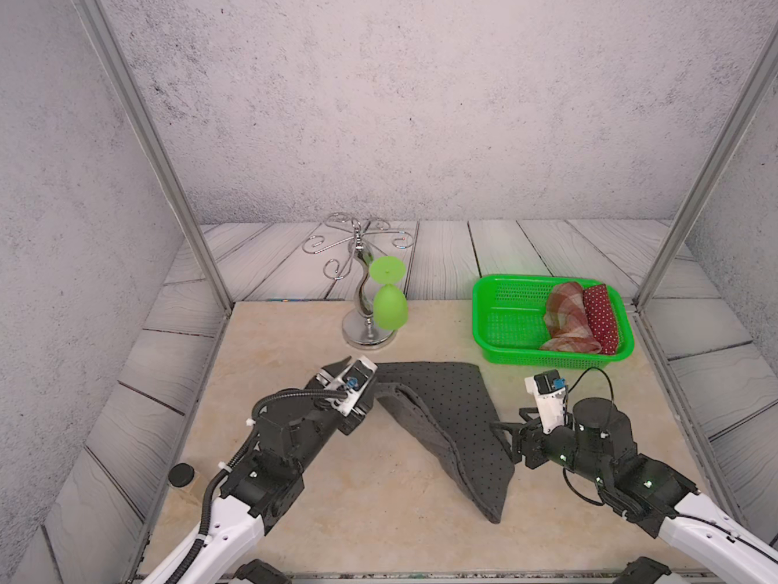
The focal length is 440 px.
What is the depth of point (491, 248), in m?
1.143
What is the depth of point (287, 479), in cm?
56.1
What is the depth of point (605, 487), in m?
0.572
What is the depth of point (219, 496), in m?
0.536
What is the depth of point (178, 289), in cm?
103.4
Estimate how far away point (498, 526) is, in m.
0.831
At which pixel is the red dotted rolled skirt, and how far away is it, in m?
(600, 317), 1.071 m
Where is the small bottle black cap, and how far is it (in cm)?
(181, 474), 81.1 cm
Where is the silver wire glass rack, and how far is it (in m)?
(360, 331), 1.167 m
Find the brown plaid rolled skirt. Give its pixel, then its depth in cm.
(566, 317), 106.2 cm
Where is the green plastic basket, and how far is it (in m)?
(509, 311), 1.202 m
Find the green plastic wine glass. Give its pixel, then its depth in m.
(390, 310), 1.003 m
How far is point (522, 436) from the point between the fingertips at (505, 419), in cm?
9.5
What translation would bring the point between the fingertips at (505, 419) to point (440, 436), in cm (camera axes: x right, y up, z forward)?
-11.3, -3.4, 1.9
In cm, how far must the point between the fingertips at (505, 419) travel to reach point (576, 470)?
16.2
